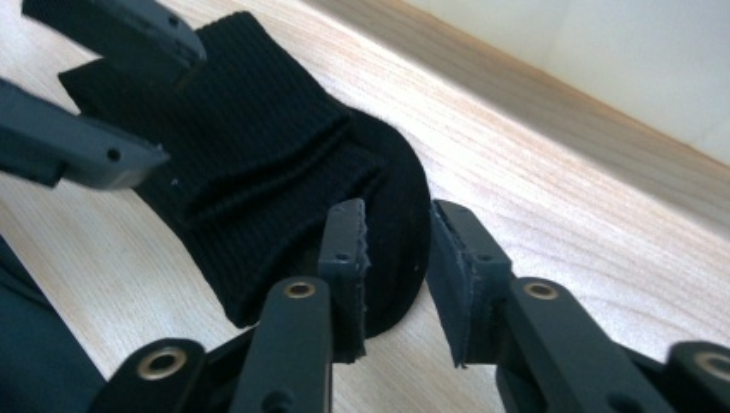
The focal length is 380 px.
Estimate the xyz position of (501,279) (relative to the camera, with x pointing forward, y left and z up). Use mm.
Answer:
(65, -24, -13)

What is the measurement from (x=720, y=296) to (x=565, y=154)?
66 mm

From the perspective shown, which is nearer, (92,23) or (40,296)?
(92,23)

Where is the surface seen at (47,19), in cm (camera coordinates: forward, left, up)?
(10.2, 8.7, 5.1)

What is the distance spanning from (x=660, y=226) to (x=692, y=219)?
11 mm

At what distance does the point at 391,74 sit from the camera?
0.169 meters

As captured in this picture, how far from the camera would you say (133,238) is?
16.3 cm

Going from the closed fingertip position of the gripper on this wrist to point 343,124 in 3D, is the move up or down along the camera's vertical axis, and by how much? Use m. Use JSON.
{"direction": "up", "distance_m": 0.039}

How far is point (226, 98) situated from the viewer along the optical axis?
0.154m

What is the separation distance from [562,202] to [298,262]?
0.324 feet

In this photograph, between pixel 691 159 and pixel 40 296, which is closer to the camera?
pixel 691 159

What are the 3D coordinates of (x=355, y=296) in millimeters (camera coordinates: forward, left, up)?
(66, 2, -16)

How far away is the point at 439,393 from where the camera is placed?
0.405 feet

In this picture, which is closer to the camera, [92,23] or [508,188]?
[92,23]

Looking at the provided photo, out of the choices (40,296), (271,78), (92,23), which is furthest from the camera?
(40,296)

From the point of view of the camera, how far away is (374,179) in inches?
5.53

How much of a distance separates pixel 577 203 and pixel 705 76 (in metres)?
0.051

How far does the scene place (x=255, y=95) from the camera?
15.5 cm

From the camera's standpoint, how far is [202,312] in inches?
5.77

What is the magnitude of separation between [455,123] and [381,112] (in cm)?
3.2

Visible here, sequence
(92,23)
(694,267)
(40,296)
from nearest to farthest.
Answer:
(92,23)
(694,267)
(40,296)

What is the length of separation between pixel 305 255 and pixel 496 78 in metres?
0.109

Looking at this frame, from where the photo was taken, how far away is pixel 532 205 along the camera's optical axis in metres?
0.139

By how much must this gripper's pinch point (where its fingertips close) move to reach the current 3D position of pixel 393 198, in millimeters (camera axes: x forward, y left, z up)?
(18, -1, 9)

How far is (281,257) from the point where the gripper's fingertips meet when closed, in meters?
0.042

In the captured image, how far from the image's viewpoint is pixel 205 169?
143 mm

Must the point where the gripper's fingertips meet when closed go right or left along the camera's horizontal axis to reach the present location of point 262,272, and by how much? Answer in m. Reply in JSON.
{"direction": "left", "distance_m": 0.044}
